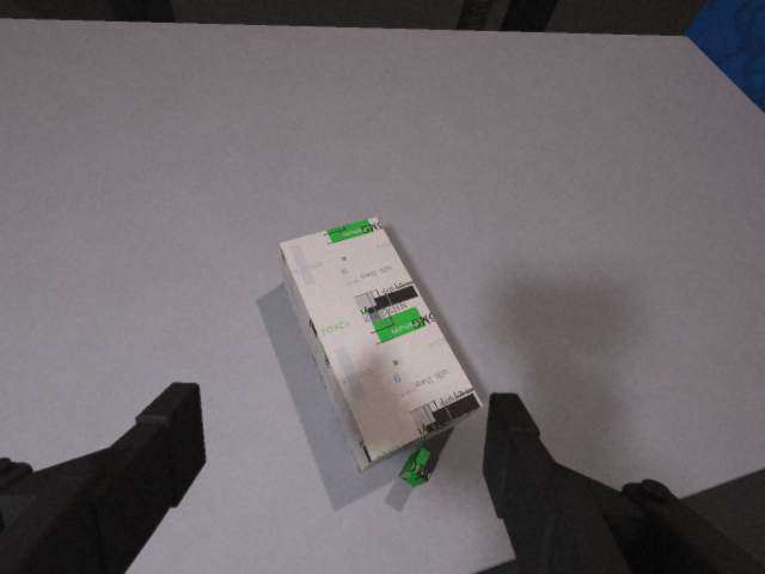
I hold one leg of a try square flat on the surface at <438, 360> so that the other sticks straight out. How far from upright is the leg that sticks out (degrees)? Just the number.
0
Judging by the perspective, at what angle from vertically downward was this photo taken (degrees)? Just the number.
32
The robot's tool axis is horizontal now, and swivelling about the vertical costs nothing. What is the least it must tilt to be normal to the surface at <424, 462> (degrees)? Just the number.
89
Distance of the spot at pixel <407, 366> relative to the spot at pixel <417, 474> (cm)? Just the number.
9
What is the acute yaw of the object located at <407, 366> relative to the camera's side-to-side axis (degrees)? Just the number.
64
